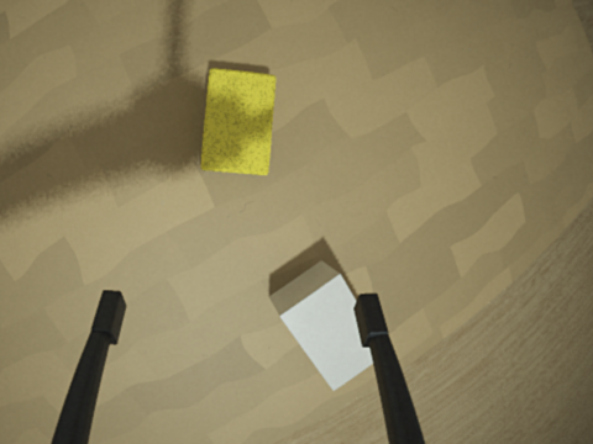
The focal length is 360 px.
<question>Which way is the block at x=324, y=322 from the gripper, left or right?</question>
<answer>right</answer>
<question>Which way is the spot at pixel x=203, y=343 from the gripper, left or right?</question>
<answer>left</answer>
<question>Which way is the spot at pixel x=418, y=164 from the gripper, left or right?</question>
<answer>right</answer>
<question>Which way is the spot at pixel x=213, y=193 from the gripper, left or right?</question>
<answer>left</answer>
